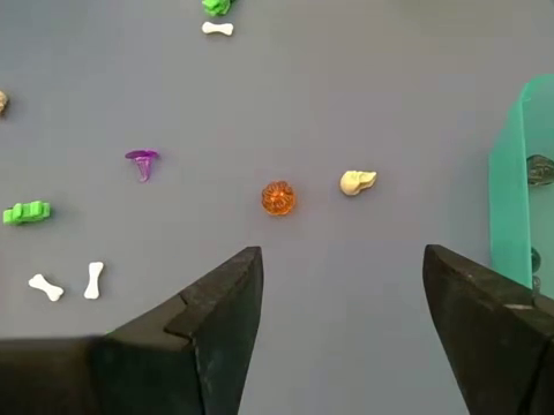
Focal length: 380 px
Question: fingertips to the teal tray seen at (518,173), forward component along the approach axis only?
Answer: 0.094 m.

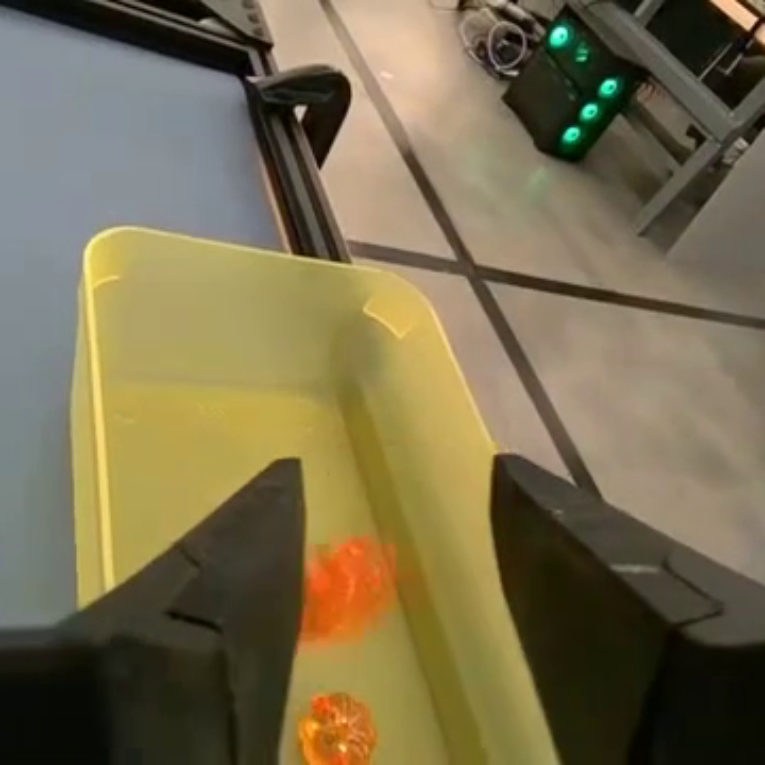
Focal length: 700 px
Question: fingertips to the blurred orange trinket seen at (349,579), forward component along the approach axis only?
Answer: 0.108 m.

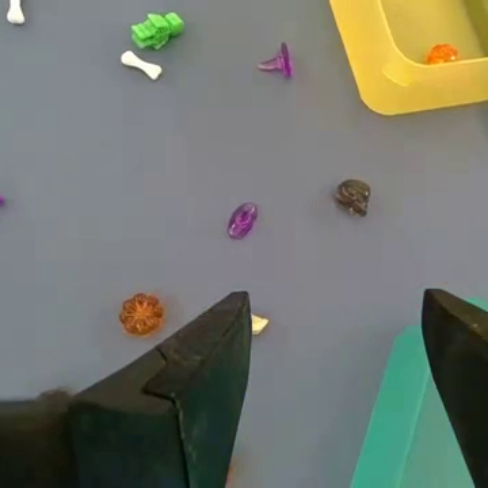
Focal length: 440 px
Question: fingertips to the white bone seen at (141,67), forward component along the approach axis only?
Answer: 0.205 m.

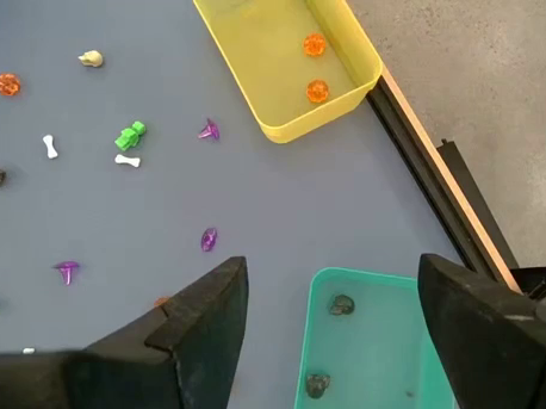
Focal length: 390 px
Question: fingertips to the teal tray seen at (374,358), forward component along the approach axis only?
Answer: 0.205 m.

